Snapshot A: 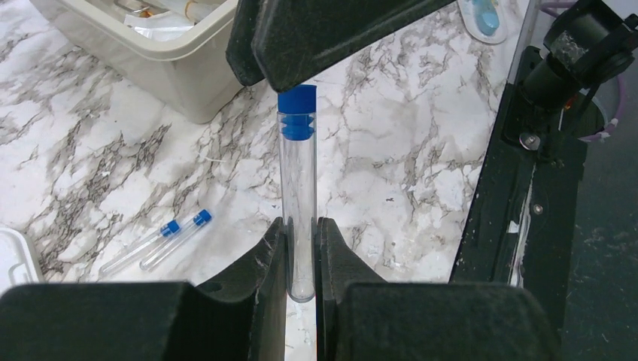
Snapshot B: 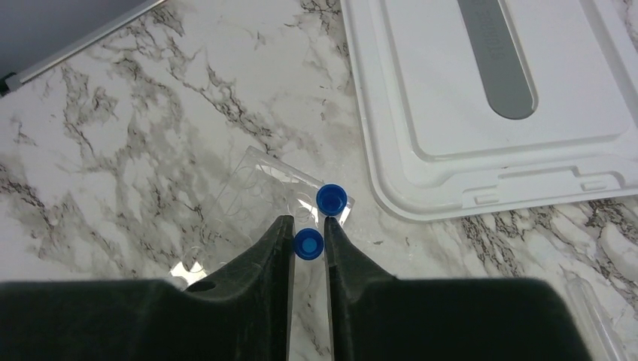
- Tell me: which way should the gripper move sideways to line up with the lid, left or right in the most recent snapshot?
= right
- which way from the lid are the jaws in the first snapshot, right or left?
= right
